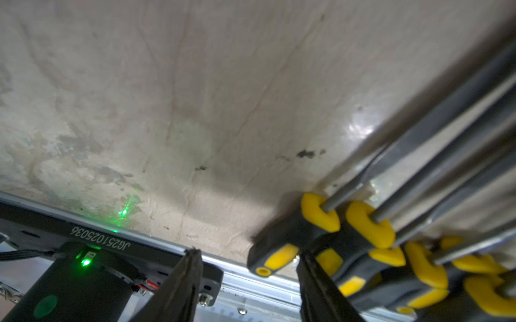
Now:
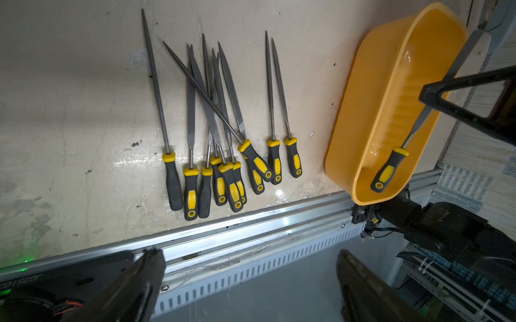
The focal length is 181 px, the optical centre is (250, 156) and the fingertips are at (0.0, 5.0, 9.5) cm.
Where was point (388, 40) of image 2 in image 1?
out of view
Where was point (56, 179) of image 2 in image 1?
[153, 161]
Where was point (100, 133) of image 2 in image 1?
[244, 110]
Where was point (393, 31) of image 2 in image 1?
out of view
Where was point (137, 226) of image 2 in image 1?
[240, 253]
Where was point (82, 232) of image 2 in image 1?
[174, 229]
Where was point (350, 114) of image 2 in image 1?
out of view
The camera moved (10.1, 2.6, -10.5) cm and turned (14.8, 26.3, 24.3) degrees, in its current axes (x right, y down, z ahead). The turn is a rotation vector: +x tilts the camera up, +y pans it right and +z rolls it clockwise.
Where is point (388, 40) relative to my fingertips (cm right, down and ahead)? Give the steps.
Same point in image 1: out of view, so can't triangulate
Depth ~ 20.5 cm
Right of the camera ~ 15.8 cm
Down from the camera ~ -12.4 cm
From the fingertips = (right, down, depth) - fingertips = (15.8, -12.4, 20.5) - (0.0, 5.0, 9.5) = (15.8, -17.4, 11.0) cm
If I closed now, would that point be between the fingertips? no
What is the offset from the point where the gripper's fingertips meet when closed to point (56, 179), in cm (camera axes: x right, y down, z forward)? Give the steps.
Same point in image 1: (153, 161)
Lens distortion: small
With the camera's turn undone = (153, 161) rotated by (-14.8, -26.3, -24.3) degrees = (13, 316)
Shift in y = 316 - 179 = 137 px
Pixels from centre = 316 - 156 = 160 px
Depth = (focal length * move down - pixels from centre * move ahead) / shift = (181 * 2.6 - 160 * (-10.5)) / 137 = (470.6 - (-1680)) / 137 = 2150.6 / 137 = 15.7 cm
Right of the camera = (x - centre x) * depth / focal length = (56 - 250) * 15.7 / 181 = -16.8 cm
Down from the camera = (y - centre y) * depth / focal length = (179 - 156) * 15.7 / 181 = 2.0 cm
From the fingertips = (right, down, depth) - fingertips = (-16.8, 2.0, 15.7) - (0.0, 5.0, 9.5) = (-16.8, -3.0, 6.2) cm
If I closed now, would that point be between the fingertips? no
